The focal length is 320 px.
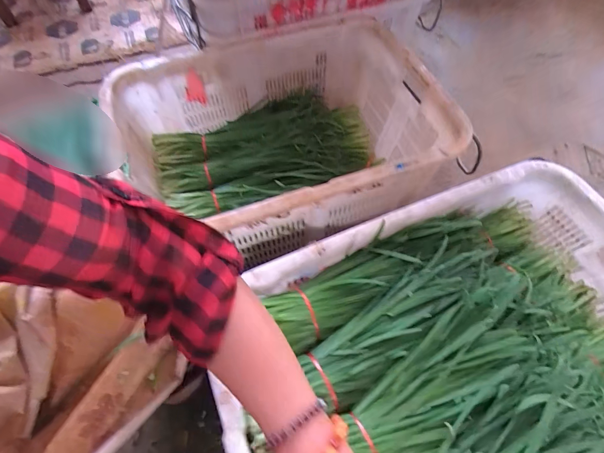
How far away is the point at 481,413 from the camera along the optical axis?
15.49 inches

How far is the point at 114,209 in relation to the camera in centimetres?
20.8

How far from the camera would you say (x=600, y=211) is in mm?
541

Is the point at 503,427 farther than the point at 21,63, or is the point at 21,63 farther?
the point at 21,63

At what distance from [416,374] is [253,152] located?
621mm

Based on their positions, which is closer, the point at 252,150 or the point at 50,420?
the point at 50,420

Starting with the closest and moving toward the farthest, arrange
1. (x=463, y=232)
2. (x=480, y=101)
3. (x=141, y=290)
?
(x=141, y=290), (x=463, y=232), (x=480, y=101)

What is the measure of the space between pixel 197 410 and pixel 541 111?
1.41 meters

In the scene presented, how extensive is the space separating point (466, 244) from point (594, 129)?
41.58 inches

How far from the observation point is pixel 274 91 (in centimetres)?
91.3

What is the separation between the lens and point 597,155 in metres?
1.06

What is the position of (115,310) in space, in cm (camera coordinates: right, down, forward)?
(-21.7, 9.7, 36.8)

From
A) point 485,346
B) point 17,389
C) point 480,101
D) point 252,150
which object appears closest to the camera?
point 17,389

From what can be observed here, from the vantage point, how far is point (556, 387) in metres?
0.39

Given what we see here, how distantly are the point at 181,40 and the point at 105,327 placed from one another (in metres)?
1.59

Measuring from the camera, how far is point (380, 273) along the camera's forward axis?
1.654ft

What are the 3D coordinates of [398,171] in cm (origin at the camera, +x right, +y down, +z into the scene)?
(17.6, -10.0, 57.3)

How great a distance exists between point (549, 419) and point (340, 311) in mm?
277

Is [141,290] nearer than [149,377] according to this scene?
Yes

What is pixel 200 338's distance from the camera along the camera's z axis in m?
0.22

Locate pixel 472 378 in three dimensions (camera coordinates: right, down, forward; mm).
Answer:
(223, 199, 413)

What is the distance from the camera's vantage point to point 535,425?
37.5 cm

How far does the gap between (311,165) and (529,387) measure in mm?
596
